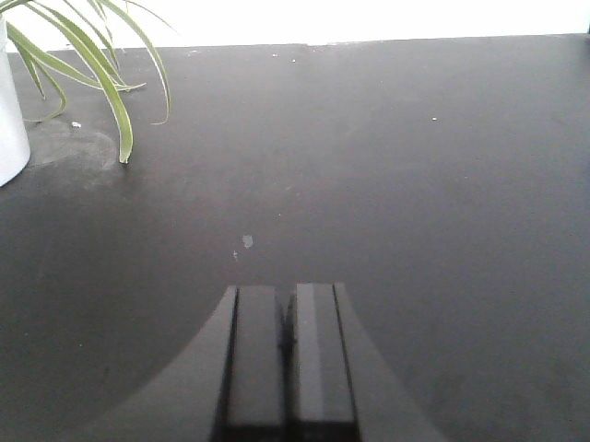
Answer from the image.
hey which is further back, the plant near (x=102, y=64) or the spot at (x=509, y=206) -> The plant near (x=102, y=64), by depth.
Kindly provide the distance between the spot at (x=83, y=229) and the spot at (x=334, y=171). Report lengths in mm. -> About 222 mm, straight-line.
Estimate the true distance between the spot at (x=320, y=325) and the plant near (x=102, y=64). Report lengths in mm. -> I get 452 mm.
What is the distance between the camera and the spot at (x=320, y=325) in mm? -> I'd say 99 mm.
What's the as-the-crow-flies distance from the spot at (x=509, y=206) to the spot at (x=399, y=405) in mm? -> Just about 339 mm.
